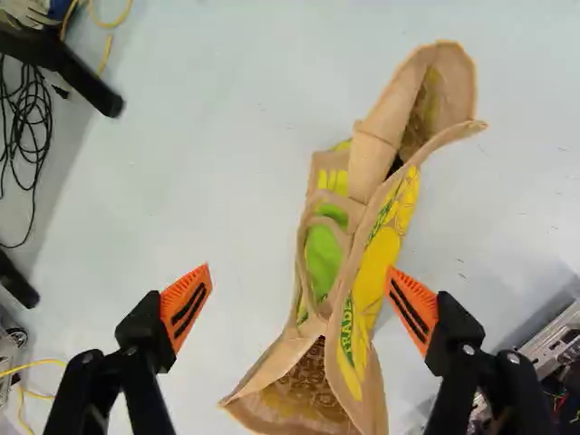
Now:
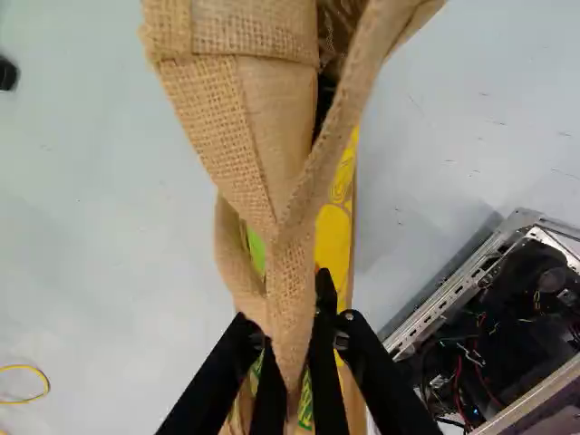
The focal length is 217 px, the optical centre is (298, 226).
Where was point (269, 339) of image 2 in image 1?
moved
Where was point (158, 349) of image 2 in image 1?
[188, 372]
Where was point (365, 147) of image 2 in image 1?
[428, 193]
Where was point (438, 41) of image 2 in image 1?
[510, 98]
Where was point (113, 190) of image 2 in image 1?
[183, 212]
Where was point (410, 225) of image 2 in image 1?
[475, 279]
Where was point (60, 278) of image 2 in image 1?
[118, 285]
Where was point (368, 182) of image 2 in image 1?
[429, 229]
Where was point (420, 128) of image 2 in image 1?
[489, 179]
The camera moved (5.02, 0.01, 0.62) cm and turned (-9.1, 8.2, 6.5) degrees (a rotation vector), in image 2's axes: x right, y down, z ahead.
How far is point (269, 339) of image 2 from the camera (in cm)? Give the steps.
Match in image 1: it moved, so can't triangulate
Depth by eye ≈ 11.3 cm
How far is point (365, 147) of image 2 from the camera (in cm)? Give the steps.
Match in image 1: (428, 193)
Lens distortion: small
Corrected for the turn = (428, 193) rotated by (9.1, -8.2, -6.5) degrees = (387, 148)
Disparity in x = 387 - 365 = 22 px
Pixels from centre = 387 - 298 = 89 px
Depth = (focal length * move right - pixels from centre * move ahead) / disparity = (217 * 5.02 - 89 * 0.62) / 22 = (1089.34 - 55.18) / 22 = 1034.16 / 22 = 47.0 cm
